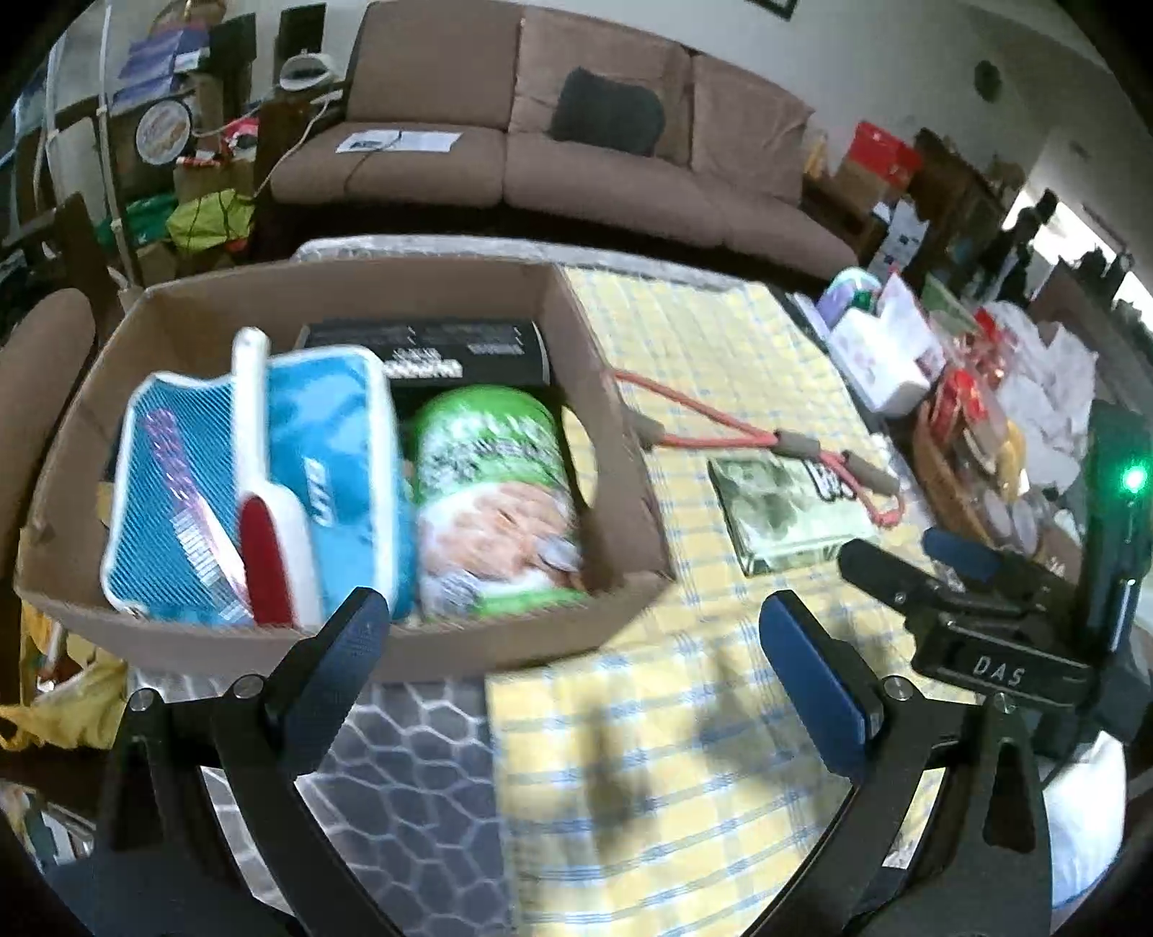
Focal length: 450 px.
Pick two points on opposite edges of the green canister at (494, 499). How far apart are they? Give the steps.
True size ≈ 8.5 cm
Endpoints: (417, 505), (570, 494)
Apparent size = √((570 − 417)² + (505 − 494)²) = 153 px
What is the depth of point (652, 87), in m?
1.099
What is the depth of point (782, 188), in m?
1.381
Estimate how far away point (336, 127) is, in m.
0.934
